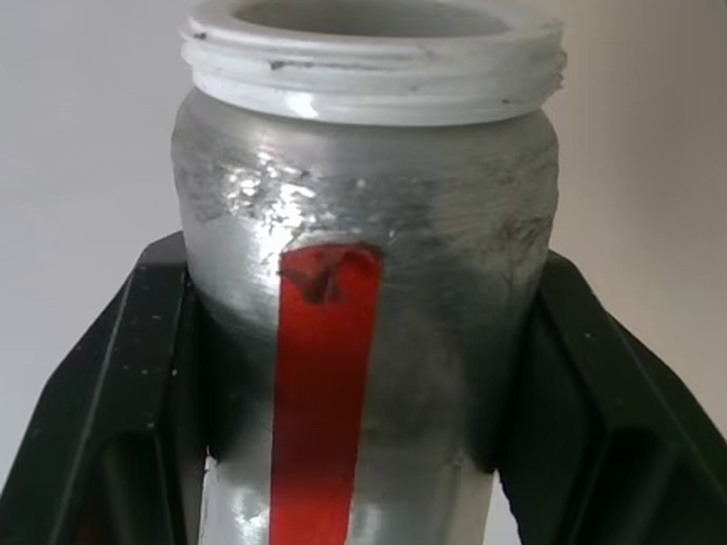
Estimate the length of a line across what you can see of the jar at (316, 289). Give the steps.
True span ≈ 3.6 cm
Edges: (196, 284), (531, 300)
Apparent span = sqrt((531 - 196)^2 + (300 - 284)^2) = 335 px
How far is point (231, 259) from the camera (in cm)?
6.6
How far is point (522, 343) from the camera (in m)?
0.074
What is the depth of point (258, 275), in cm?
6.5
